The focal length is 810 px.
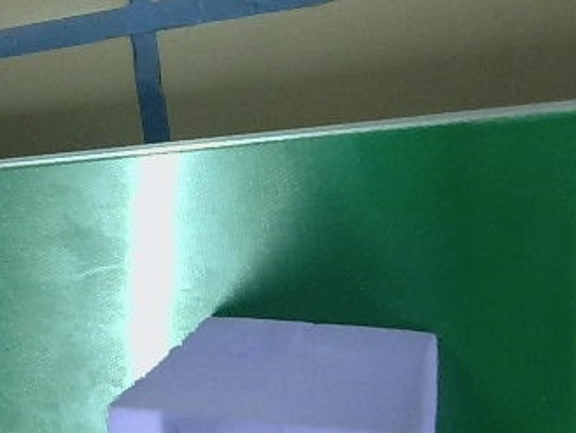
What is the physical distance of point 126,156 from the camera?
0.692ft

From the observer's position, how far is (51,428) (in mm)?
232

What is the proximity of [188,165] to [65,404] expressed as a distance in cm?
8.1

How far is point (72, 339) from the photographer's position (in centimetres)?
22.5

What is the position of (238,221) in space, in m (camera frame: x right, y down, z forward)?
(-0.013, 0.001, 0.206)

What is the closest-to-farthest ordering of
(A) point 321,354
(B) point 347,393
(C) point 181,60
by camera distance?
1. (B) point 347,393
2. (A) point 321,354
3. (C) point 181,60

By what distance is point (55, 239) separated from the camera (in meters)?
0.221

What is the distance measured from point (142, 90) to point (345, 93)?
7.1cm

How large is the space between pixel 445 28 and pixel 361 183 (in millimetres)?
78

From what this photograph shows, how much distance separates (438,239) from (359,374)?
4.0cm

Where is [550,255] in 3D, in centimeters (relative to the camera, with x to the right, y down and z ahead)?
(5.9, 0.9, 18.7)

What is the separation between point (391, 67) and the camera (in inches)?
10.05

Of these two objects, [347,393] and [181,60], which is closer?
[347,393]

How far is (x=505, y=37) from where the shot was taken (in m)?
0.245

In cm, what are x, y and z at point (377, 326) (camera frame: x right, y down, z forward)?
(2.2, 2.7, 20.1)

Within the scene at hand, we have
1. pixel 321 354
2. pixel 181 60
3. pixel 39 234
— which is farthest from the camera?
pixel 181 60

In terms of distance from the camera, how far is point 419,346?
0.189 m

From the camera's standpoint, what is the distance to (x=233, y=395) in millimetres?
163

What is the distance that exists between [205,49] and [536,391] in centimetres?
15.1

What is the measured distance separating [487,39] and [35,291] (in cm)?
15.2

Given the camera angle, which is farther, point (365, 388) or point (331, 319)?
point (331, 319)

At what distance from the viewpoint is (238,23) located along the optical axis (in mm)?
266

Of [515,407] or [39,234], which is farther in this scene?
[39,234]
